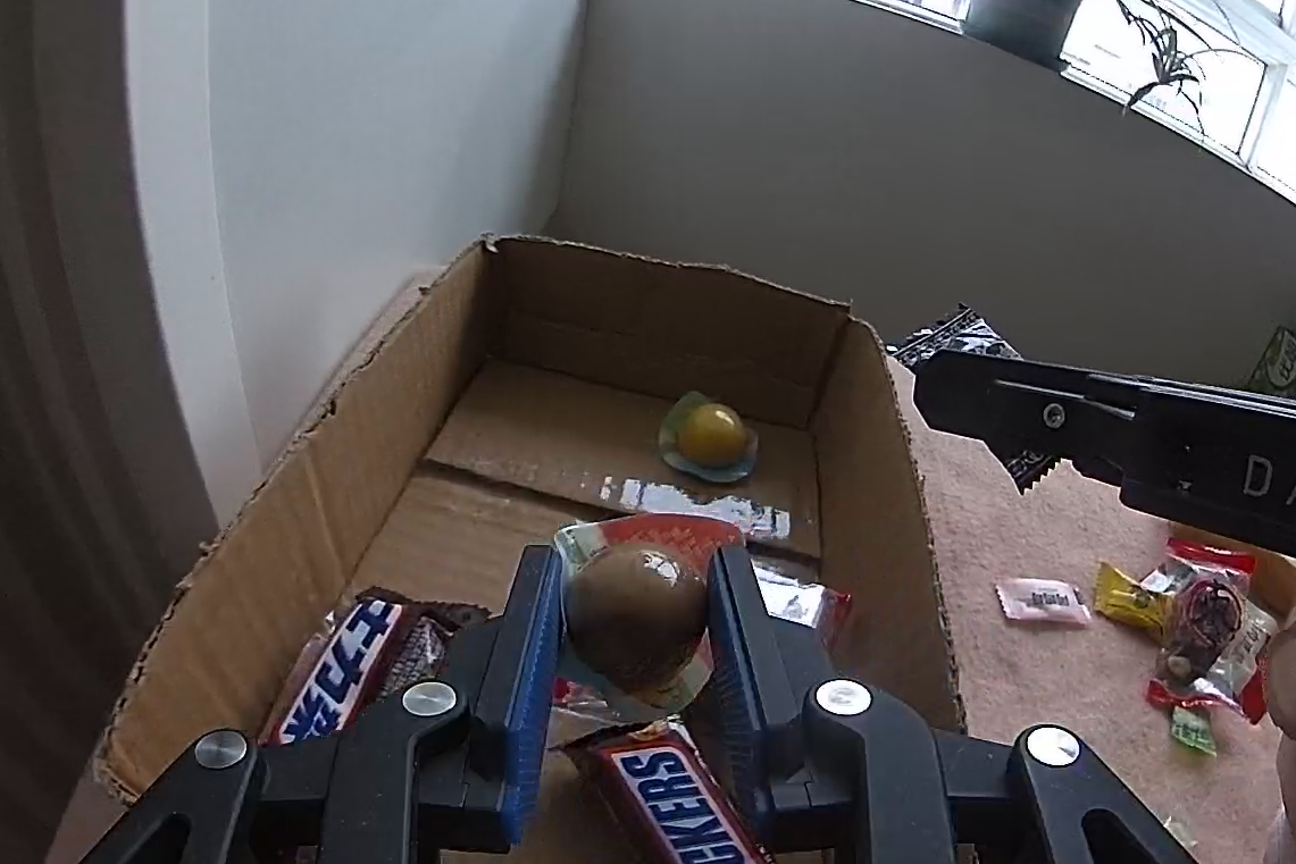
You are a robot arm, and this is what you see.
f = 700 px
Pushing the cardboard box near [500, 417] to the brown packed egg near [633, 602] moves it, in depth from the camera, closer
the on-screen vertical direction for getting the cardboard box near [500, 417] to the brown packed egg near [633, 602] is down
